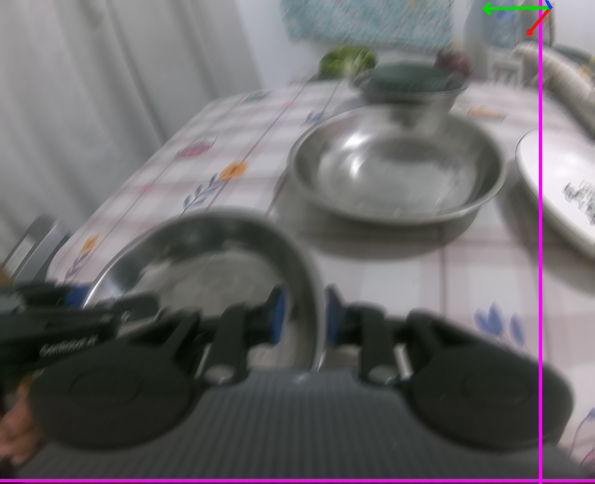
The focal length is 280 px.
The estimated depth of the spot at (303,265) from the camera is 13.8 centimeters.
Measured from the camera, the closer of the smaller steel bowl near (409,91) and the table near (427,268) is the table.
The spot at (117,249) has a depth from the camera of 26.6 centimeters.
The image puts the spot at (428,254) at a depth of 17.8 centimeters.
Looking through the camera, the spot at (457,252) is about 17.1 centimeters away.
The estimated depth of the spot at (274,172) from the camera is 29.8 centimeters.
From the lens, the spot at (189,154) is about 40.3 centimeters away.
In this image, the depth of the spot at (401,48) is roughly 160.6 centimeters.
